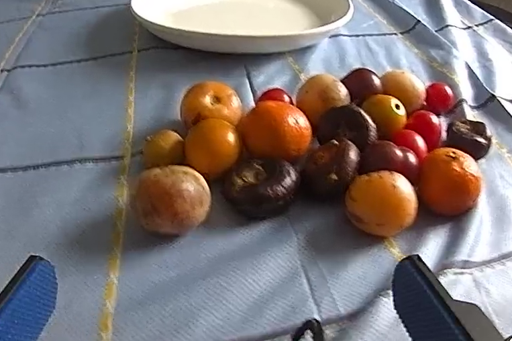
> Is the brownish round fruit seen at (171, 199) too wide to fit in a gripper that opens to 0.03 m? Yes or no?
yes
> When the white plate seen at (242, 11) is moved over to the brownish round fruit seen at (171, 199), does it end up farther from the camera or closer to it?
closer
> Keeping the camera still, which direction would the brownish round fruit seen at (171, 199) have to move to be centred left-to-right in the image? Answer left or right.
right
> If the brownish round fruit seen at (171, 199) were slid to the white plate seen at (242, 11), which way would it move in the image, down or up?
up
